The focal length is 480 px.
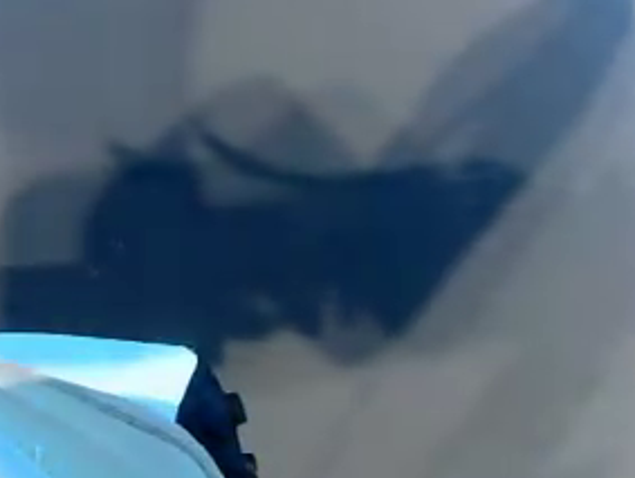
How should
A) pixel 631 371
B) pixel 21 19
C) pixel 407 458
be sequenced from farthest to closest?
pixel 631 371
pixel 407 458
pixel 21 19

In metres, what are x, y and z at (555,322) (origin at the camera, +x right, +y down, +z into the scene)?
(0.191, 0.058, 0.340)

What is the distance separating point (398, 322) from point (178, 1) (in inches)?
9.95

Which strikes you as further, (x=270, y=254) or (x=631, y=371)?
(x=631, y=371)

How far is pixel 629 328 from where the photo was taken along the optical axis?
0.367 metres

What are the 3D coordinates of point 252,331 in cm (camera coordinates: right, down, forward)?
(-3.9, 5.5, 27.9)

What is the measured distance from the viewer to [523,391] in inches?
13.08

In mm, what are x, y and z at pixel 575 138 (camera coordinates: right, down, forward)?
(216, -90, 350)

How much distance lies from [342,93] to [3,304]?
0.820 ft

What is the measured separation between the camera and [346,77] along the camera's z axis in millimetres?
298

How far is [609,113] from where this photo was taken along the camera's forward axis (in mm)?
363

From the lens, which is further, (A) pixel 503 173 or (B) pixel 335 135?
(A) pixel 503 173

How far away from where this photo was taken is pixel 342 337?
0.294 meters

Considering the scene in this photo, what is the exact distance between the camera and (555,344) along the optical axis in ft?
1.117

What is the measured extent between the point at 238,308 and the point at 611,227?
1.060 feet

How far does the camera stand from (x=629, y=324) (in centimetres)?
36.7

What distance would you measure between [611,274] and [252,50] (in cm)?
33.8

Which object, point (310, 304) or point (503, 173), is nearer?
point (310, 304)

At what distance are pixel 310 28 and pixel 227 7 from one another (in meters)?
0.055

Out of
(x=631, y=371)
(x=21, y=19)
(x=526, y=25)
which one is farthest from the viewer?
(x=631, y=371)

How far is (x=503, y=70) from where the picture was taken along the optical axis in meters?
0.331

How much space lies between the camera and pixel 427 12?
0.316m

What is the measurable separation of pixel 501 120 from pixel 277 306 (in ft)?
0.700
